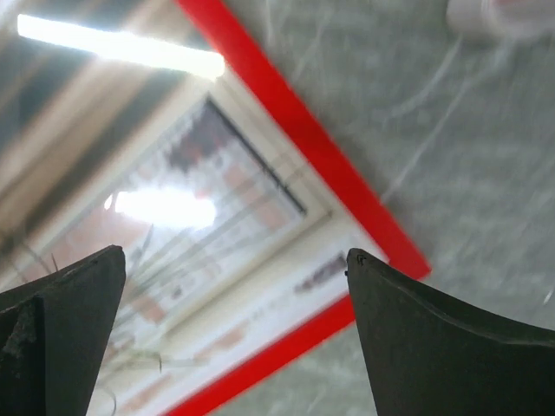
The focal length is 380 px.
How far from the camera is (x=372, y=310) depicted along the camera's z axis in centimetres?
12.0

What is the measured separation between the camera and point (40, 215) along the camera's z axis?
26.2cm

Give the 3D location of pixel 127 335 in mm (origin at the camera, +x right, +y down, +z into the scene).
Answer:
(-126, 106, 304)

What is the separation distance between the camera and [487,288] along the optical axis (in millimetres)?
298

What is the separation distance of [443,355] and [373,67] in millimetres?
201

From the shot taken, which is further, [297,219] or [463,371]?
[297,219]

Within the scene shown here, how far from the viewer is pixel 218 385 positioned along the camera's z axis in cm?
32.2

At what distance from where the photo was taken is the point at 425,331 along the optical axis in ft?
0.278

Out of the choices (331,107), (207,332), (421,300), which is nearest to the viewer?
(421,300)

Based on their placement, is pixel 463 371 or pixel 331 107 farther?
pixel 331 107

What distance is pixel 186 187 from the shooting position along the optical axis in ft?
0.847

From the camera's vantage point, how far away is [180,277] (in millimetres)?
286

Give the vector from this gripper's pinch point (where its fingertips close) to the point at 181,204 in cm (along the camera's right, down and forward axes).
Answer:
(-5.1, -2.1, 11.5)

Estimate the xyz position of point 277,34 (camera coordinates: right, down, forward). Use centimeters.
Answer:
(-0.1, -10.6, 22.9)

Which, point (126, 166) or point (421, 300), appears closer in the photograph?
point (421, 300)

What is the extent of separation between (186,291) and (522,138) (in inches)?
10.23

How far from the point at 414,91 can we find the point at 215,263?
18.1 centimetres

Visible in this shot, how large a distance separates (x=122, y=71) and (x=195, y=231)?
4.65 inches

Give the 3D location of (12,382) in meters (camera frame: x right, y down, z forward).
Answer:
(-0.056, 0.037, 0.074)

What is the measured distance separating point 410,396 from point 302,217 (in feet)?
0.603

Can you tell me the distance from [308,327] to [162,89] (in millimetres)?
209

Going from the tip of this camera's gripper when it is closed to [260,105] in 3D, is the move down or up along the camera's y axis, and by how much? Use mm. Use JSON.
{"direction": "up", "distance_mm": 84}

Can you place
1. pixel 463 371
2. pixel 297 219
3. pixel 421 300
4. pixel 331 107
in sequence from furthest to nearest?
pixel 297 219, pixel 331 107, pixel 421 300, pixel 463 371

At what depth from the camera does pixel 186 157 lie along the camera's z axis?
0.249 meters

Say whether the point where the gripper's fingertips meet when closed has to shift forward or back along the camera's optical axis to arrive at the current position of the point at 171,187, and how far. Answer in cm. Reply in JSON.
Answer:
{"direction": "forward", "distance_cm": 10.9}

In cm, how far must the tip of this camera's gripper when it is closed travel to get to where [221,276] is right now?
14.5

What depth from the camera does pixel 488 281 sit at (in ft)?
0.971
